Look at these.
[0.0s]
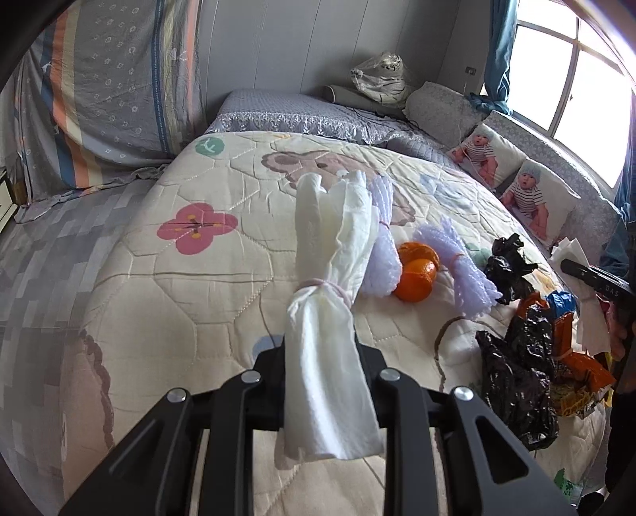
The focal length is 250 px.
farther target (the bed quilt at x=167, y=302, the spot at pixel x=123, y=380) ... The bed quilt at x=167, y=302.
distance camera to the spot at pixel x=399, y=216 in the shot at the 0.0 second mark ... 12.2 inches.
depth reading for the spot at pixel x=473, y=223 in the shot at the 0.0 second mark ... 14.1 inches.
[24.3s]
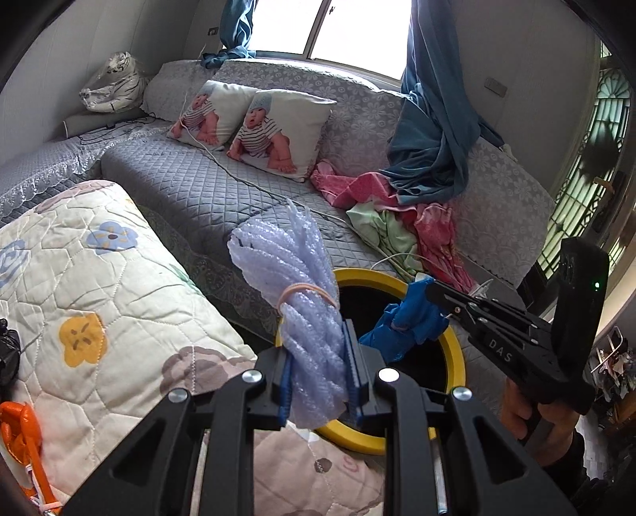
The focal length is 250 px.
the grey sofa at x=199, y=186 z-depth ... 24.9 inches.
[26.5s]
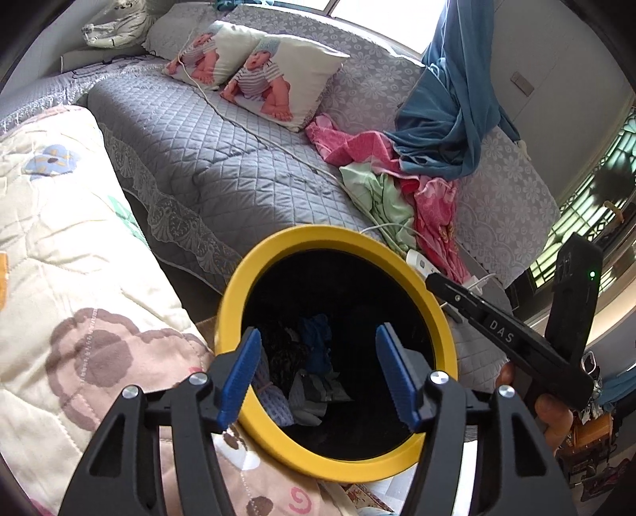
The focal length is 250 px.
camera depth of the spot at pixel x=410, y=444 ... 7.0 inches.
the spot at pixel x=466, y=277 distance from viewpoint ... 23.9 inches.
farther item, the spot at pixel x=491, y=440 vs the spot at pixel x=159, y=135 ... The spot at pixel x=159, y=135.
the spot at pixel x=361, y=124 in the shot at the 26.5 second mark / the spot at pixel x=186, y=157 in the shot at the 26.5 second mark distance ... 24.8 inches.
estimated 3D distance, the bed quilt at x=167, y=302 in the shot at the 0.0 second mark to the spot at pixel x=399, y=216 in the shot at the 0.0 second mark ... 11.3 inches.
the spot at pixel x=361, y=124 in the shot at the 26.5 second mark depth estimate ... 30.3 inches.
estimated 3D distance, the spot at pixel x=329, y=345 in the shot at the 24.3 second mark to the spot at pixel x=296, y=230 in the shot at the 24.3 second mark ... 2.7 inches.
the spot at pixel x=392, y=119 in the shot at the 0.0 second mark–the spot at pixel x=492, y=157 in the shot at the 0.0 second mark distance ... 36.6 inches.
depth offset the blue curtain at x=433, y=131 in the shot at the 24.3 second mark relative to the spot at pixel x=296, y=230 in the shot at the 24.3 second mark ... 22.7 inches.
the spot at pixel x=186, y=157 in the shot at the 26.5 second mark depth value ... 16.5 inches.
